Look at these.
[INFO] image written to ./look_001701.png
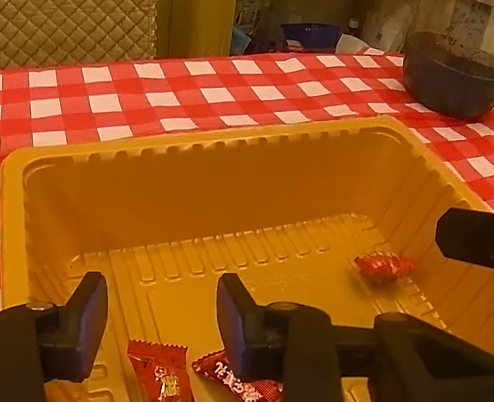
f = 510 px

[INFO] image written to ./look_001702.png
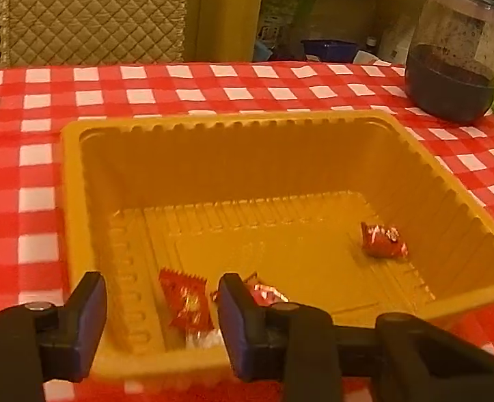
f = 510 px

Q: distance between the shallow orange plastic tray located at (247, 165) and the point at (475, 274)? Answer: They're about 0.189 m apart.
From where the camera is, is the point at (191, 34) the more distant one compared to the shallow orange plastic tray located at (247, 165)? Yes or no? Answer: yes
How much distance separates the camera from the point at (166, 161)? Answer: Around 0.367 m.
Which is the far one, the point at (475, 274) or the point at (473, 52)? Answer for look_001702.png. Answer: Probably the point at (473, 52).
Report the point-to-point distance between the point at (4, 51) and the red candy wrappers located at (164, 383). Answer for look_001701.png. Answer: About 0.940 m, straight-line.
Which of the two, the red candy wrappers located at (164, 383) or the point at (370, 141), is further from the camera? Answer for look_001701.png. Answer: My answer is the point at (370, 141).
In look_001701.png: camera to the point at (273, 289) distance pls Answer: 0.306 m from the camera.
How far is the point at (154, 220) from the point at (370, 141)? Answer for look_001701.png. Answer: Roughly 0.159 m in a straight line.
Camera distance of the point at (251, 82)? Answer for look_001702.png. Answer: Around 0.581 m.
